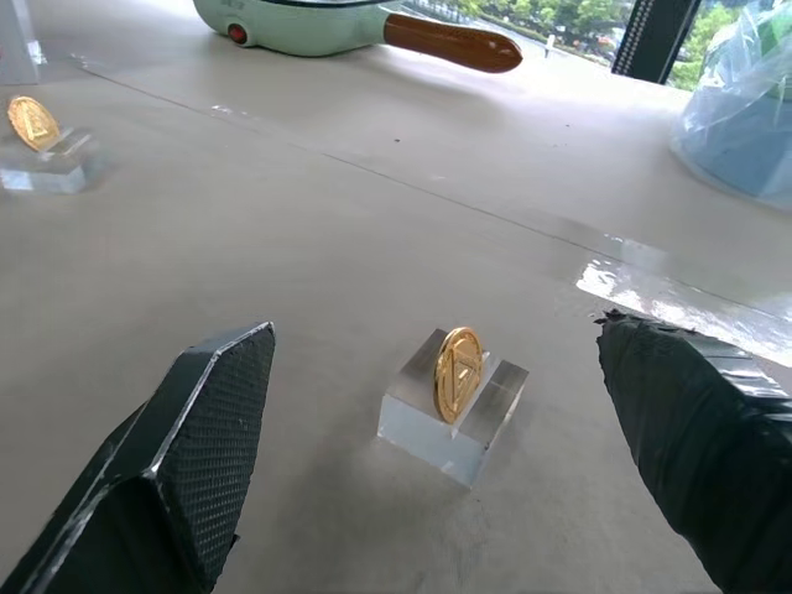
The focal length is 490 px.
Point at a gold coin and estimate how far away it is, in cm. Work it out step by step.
Pixel: (458, 371)
Edges: (445, 421), (471, 329)
Size in the image = √((471 - 445)² + (421 - 329)²) = 96 px
Physical size ≈ 2.6 cm
Depth = focal length · physical size / size in the image = 490 · 2.6 / 96 = 13.3 cm
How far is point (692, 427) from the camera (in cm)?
7.1
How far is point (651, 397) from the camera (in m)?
0.082
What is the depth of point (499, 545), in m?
0.127
